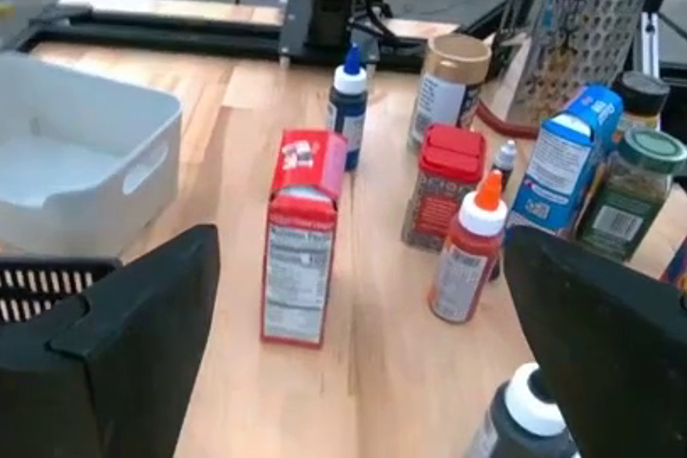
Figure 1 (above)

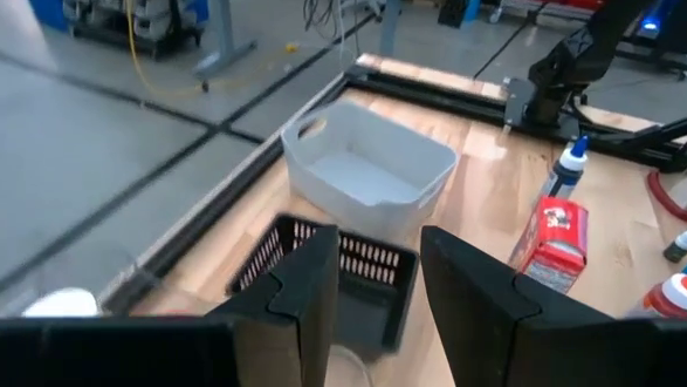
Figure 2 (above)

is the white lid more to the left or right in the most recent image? left
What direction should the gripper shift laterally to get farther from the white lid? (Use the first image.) left
